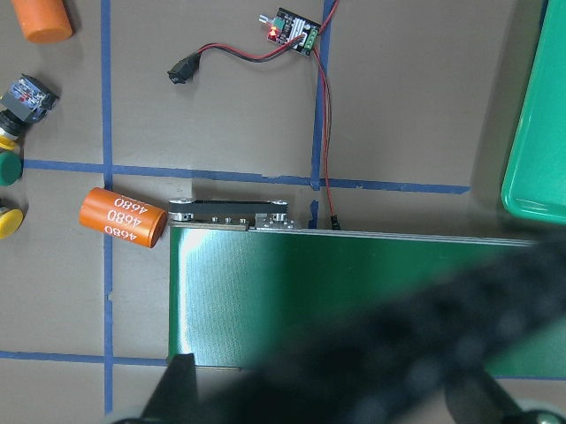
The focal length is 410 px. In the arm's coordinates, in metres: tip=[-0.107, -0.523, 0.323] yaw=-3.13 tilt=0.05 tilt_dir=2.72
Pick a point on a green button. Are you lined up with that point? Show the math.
Green button: at (11, 163)
Spot straight below the gripper: (287, 235)
Error right in the image: about -0.302 m
Error up in the image: about 0.081 m
Image right, in the arm's axes = (cos(yaw), sin(yaw)) = (cos(-3.13), sin(-3.13)) = (-1.000, -0.012)
Image up, in the arm's axes = (-sin(yaw), cos(yaw)) = (0.012, -1.000)
Move = error right * image right + error up * image up = -0.302 * (-1.000, -0.012) + 0.081 * (0.012, -1.000) = (0.303, -0.077) m
Target = tip + move = (-0.107, -0.523) + (0.303, -0.077) = (0.196, -0.600) m
Distance to move = sqrt(0.303^2 + (-0.077)^2) = 0.313 m
Lined up (within 0.02 m)? 0.313 >= 0.02, so no
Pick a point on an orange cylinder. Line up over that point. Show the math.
Orange cylinder: at (126, 218)
Spot straight below the gripper: (287, 235)
Error right in the image: about -0.171 m
Error up in the image: about 0.019 m
Image right, in the arm's axes = (cos(yaw), sin(yaw)) = (cos(-3.13), sin(-3.13)) = (-1.000, -0.012)
Image up, in the arm's axes = (-sin(yaw), cos(yaw)) = (0.012, -1.000)
Move = error right * image right + error up * image up = -0.171 * (-1.000, -0.012) + 0.019 * (0.012, -1.000) = (0.171, -0.017) m
Target = tip + move = (-0.107, -0.523) + (0.171, -0.017) = (0.064, -0.540) m
Distance to move = sqrt(0.171^2 + (-0.017)^2) = 0.172 m
Lined up before moving (within 0.02 m)? 0.172 >= 0.02, so no
